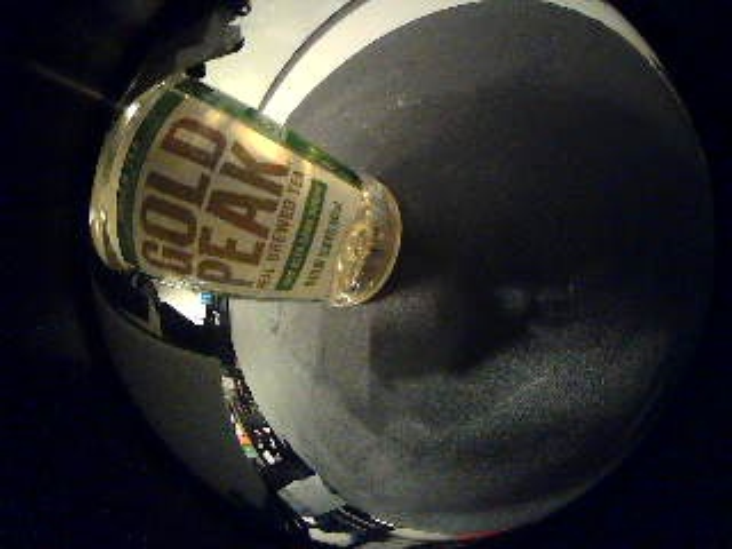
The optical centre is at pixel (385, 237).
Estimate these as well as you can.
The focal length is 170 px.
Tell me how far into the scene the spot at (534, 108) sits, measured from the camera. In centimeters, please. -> It's 6.9cm away.
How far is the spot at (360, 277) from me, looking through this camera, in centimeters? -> It's 7.4cm away.
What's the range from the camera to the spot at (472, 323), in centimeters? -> I'd estimate 6.2cm.
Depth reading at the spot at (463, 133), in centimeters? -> Approximately 9.1cm.
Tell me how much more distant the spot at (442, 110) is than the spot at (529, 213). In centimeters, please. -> That's about 4.3cm.
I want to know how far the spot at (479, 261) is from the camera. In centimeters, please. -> Roughly 6.9cm.
